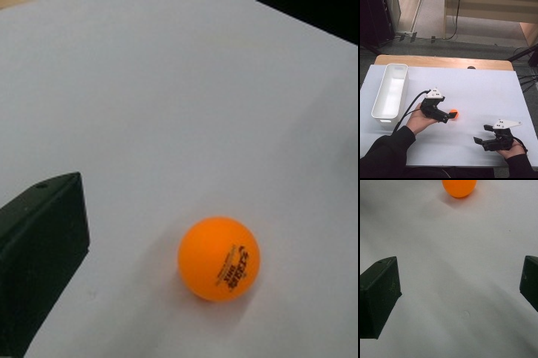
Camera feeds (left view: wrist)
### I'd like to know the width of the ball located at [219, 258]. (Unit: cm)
Somewhere near 3.8 cm.

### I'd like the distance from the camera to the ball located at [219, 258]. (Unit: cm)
That's 14.2 cm.

